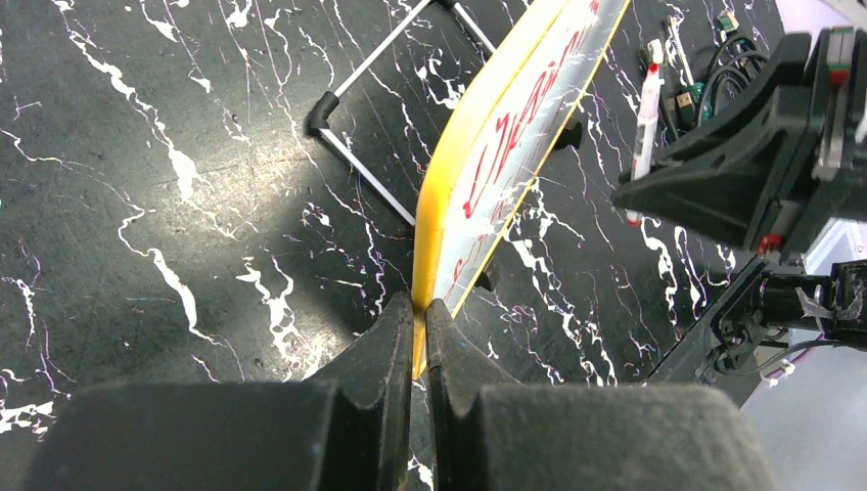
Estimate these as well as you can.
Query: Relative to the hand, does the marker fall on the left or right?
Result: right
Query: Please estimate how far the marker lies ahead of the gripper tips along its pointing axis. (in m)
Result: 0.127 m
